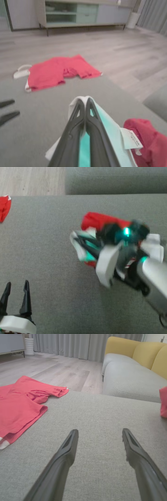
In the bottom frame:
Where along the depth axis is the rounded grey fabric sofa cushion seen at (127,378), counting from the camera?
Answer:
770 mm
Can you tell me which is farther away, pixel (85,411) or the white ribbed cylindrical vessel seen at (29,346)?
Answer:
the white ribbed cylindrical vessel seen at (29,346)
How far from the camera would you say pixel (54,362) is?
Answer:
2652 mm
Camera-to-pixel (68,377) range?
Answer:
1895 mm
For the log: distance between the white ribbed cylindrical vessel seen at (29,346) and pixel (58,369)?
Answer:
1395 mm
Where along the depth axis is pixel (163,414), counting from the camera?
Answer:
301 mm
